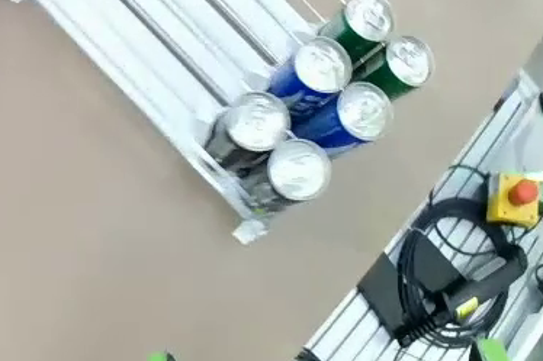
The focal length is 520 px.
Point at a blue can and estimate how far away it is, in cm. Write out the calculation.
Position in the image: (312, 76)
Edges: (283, 100), (343, 49)
Size in pixels = √((343 - 283)² + (100 - 49)²) = 79 px
True size ≈ 6.9 cm
Distance = focal length · true size / size in pixels = 520 · 6.9 / 79 = 45.4 cm
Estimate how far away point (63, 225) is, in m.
0.481
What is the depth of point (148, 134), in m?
0.517
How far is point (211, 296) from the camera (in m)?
0.528
